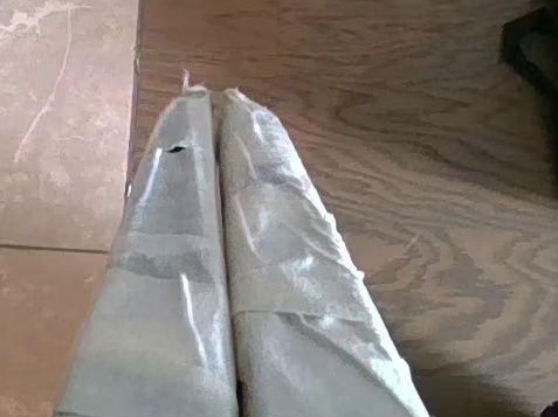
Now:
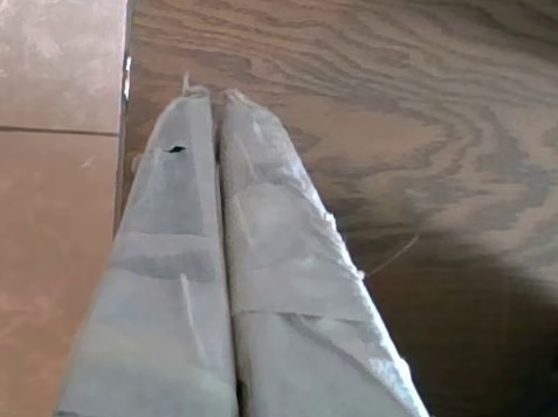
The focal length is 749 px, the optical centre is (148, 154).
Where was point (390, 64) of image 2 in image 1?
[355, 192]
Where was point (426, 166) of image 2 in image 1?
[393, 281]
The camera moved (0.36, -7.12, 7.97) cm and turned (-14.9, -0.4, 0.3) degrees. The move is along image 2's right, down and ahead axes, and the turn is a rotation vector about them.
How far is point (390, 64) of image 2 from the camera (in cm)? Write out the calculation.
In image 1: (355, 192)
Lens distortion: small
Without the rotation = (355, 192) rotated by (14.9, 0.4, -0.3) degrees = (365, -6)
Parallax in y = -6 - 64 = -70 px
Pixels from centre = -6 - 154 = -160 px
Depth = (focal length × move down - pixels from centre × move ahead) / parallax = (749 × (-7.12) - (-160) × 7.97) / (-70) = (-5332.88 - (-1275.2)) / (-70) = -4057.68 / (-70) = 58.0 cm
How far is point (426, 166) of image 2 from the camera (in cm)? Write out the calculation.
In image 1: (393, 281)
Lens distortion: small
Without the rotation = (393, 281) rotated by (14.9, 0.4, -0.3) degrees = (397, 84)
Parallax in y = 84 - 166 = -82 px
Pixels from centre = 84 - 154 = -70 px
Depth = (focal length × move down - pixels from centre × move ahead) / parallax = (749 × (-7.12) - (-70) × 7.97) / (-82) = (-5332.88 - (-557.9)) / (-82) = -4774.98 / (-82) = 58.2 cm
